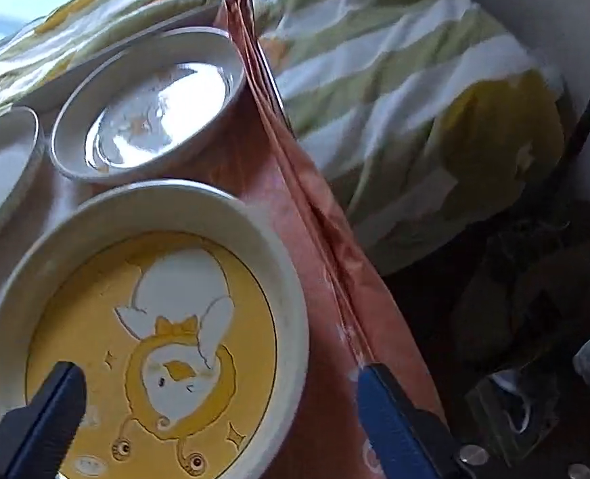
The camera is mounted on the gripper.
[request] Give me the direct distance from the surface at (244, 478) to the surface at (115, 418).
[reply] 3.6 in
[request] What is the true 3D distance from the surface at (387, 427) to the surface at (96, 100)?
[reply] 14.2 in
[request] What's the distance to the surface at (244, 478) from the camera position?
[reply] 5.6 in
[request] For this photo, is the surface at (115, 418) or the surface at (53, 189) closer to the camera?
[reply] the surface at (115, 418)
[request] What's the distance to the surface at (227, 329) from the camera position?
[reply] 8.2 in
[request] camera distance: the surface at (316, 191) less than the surface at (387, 427)? (yes/no)
[reply] no
[request] Work out how far the surface at (96, 100) is from the camera's viewpoint.
[reply] 13.2 in
